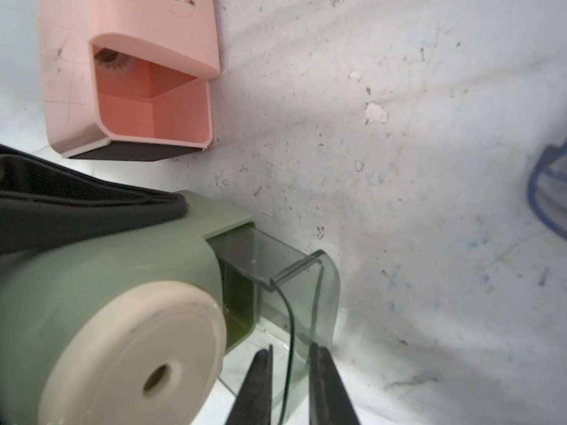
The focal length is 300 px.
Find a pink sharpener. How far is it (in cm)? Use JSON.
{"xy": [125, 2], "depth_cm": 10.6}
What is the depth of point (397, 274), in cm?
10.7
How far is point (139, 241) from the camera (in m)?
0.099
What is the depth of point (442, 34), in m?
0.094
